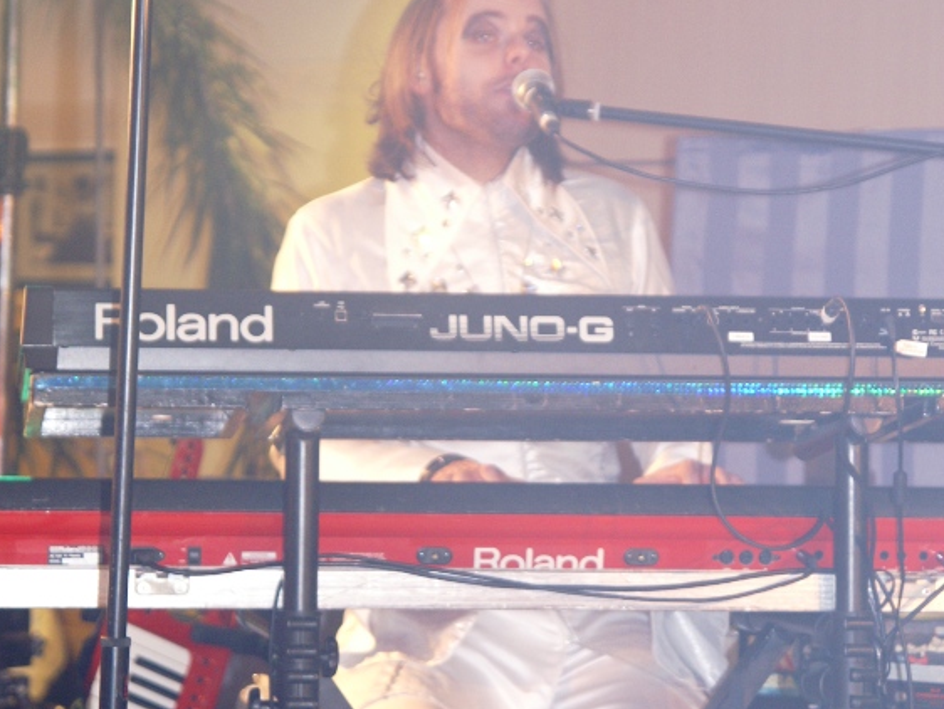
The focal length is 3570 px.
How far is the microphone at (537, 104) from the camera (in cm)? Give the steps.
Opposite edges: (513, 79), (559, 131)
Actual size across the line of sight ≈ 7.9 cm
Apparent size = √((559 - 513)² + (131 - 79)²) = 69 px
Depth = focal length × actual size / apparent size = 3570 × 7.9 / 69 = 408.7 cm
